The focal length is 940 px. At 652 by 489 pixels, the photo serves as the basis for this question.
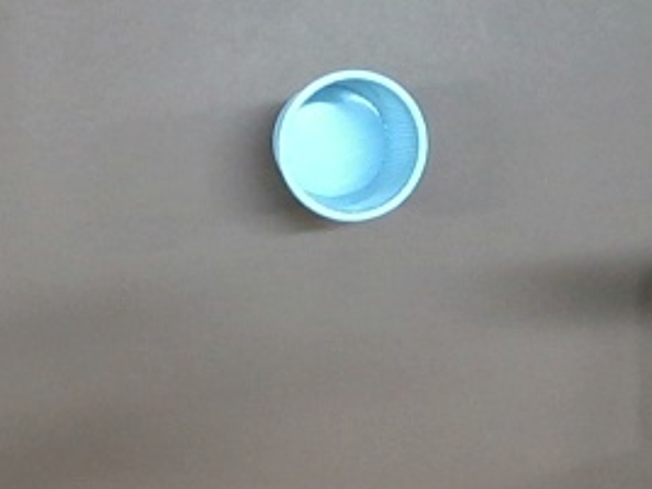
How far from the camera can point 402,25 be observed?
0.667 meters

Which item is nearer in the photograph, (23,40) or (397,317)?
(23,40)

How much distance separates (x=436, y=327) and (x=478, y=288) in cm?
4.1

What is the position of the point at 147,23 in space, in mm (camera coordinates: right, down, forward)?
(-123, -151, 644)

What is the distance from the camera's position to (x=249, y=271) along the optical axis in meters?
0.672

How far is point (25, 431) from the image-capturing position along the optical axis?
66.3 centimetres

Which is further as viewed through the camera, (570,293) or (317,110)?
(570,293)

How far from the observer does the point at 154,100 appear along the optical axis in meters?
0.650

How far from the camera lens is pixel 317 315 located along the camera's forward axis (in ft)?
2.238

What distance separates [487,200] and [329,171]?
117 millimetres

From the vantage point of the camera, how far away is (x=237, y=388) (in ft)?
2.231

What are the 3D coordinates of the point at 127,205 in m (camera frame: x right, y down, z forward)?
(-0.140, -0.027, 0.655)

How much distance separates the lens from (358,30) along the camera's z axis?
2.177 ft

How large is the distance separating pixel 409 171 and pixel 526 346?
7.54 inches

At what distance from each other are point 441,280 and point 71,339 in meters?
0.269

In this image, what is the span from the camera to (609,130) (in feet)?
2.279

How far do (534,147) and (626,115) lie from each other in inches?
2.73

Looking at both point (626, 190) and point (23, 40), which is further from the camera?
point (626, 190)

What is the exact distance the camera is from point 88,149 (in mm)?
647

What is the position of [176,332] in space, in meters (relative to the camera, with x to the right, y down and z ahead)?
(-0.108, 0.063, 0.670)

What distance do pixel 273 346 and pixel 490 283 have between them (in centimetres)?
16.3
